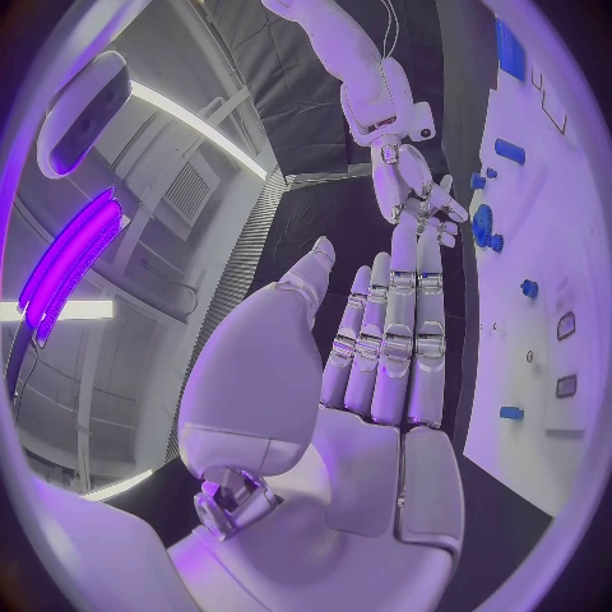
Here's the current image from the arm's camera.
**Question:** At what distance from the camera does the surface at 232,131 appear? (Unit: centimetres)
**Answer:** 187 cm

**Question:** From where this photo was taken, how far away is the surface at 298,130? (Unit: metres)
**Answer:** 0.98 m

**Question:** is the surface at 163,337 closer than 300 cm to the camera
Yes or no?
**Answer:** Yes

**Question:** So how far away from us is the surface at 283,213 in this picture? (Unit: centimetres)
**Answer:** 131 cm

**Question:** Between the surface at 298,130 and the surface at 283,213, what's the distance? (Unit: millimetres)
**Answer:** 528 mm

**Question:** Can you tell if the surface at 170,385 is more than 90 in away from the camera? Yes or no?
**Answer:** No

